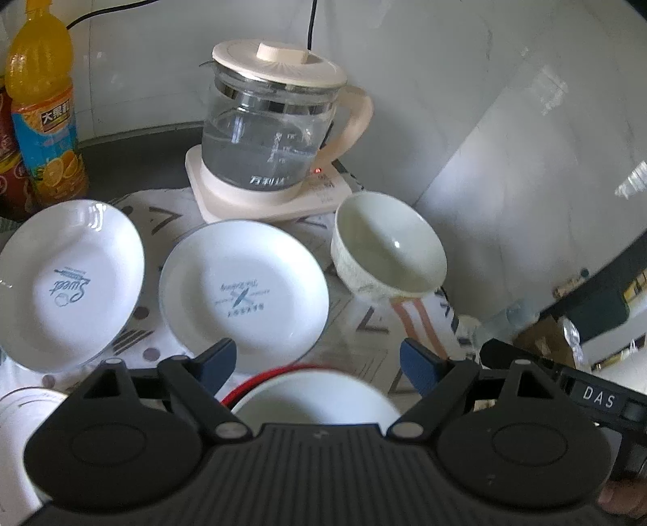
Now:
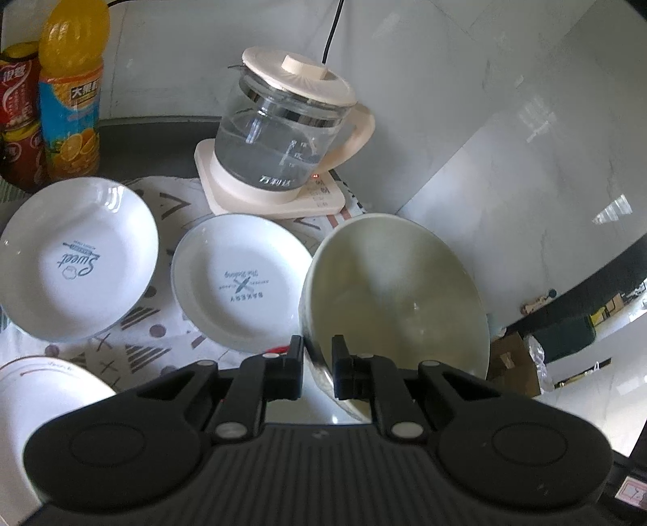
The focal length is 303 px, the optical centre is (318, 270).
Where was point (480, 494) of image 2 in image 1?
on the gripper
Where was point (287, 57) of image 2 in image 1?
[261, 45]
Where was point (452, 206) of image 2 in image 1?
[472, 189]
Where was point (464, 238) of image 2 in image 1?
[488, 221]
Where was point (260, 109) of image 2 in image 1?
[240, 106]
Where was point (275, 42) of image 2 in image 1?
[254, 34]
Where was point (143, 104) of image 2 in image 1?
[125, 118]
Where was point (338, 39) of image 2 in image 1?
[321, 20]
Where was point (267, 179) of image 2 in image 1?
[258, 179]
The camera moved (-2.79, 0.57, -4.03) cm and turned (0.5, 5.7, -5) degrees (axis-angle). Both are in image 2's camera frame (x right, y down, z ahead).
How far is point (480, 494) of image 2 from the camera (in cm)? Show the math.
In image 1: it moves with the camera, so can't triangulate
Depth ≈ 3.6 cm
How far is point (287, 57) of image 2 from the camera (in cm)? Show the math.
In image 1: (261, 45)
Lens distortion: too large to triangulate
Depth ≈ 28.4 cm
